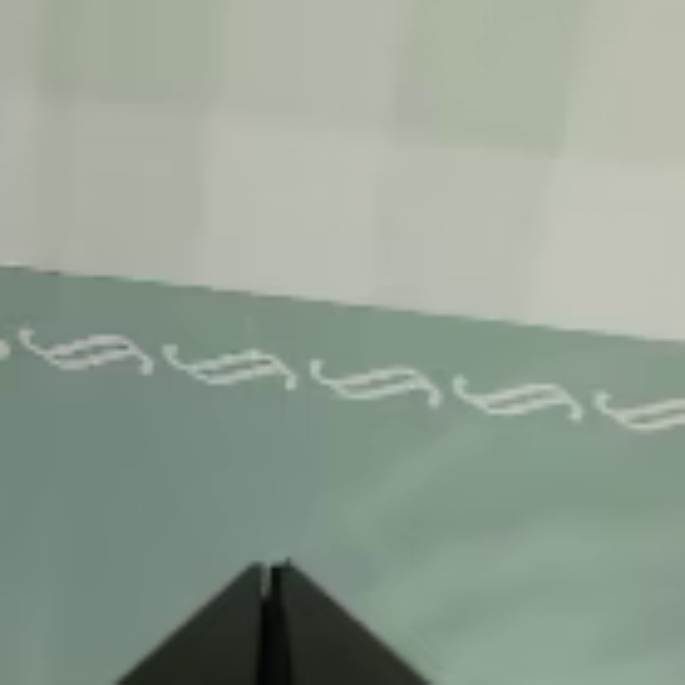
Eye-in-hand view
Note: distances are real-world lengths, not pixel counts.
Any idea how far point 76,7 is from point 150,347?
8.5cm.
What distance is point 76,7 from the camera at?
26.3cm.
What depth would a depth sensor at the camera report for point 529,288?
29.2cm.
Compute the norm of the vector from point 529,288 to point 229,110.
8.8cm.
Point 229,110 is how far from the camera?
27.3cm.
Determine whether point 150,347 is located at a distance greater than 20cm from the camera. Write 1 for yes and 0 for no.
1
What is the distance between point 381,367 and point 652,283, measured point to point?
7.1cm.
